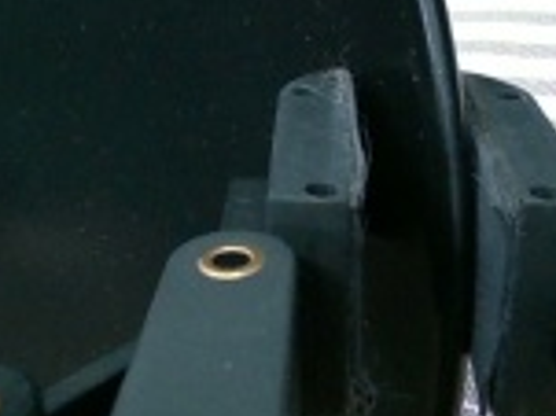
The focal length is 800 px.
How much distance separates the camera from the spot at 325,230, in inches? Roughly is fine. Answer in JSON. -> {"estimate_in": 3}
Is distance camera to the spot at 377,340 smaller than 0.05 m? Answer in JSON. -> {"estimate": false}
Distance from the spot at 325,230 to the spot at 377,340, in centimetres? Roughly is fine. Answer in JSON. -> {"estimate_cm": 3}
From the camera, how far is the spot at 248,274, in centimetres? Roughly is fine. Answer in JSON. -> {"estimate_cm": 7}
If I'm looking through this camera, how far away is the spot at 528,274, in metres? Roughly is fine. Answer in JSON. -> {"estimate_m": 0.08}
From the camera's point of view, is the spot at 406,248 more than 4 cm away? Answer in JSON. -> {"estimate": true}
